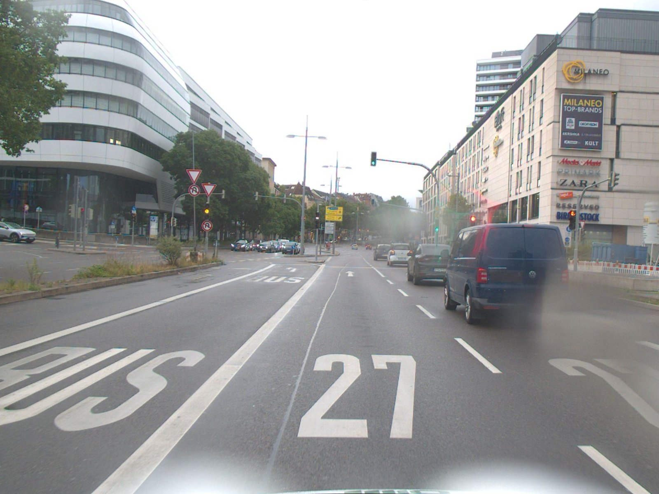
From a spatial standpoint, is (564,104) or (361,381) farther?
(564,104)

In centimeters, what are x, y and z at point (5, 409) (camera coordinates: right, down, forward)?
(-288, 138, 609)

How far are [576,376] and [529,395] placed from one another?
1394 mm

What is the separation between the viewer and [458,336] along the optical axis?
37.5ft

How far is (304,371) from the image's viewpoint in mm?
8017

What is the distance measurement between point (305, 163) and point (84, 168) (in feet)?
87.5

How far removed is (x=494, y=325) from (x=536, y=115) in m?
65.4

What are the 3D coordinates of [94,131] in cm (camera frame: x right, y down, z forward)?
(-2719, -1275, 7860)

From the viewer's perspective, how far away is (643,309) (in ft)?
56.1

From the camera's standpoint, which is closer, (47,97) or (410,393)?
(410,393)

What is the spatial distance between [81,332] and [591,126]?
63890mm

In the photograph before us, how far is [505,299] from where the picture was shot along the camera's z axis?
12.4 meters

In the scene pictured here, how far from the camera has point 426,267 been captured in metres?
25.1

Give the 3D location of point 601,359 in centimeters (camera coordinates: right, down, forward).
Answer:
(379, 149, 910)

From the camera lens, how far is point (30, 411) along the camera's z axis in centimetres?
608

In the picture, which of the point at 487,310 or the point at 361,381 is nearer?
the point at 361,381

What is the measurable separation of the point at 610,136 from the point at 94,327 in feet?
212

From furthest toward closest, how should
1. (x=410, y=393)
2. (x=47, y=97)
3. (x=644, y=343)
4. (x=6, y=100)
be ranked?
(x=47, y=97) → (x=6, y=100) → (x=644, y=343) → (x=410, y=393)

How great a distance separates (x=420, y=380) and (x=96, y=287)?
14.8 m

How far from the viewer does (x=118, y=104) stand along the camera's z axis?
80.1m

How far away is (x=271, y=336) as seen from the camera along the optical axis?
11.2m

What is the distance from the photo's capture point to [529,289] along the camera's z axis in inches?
488

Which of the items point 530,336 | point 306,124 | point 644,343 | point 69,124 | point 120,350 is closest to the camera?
point 120,350
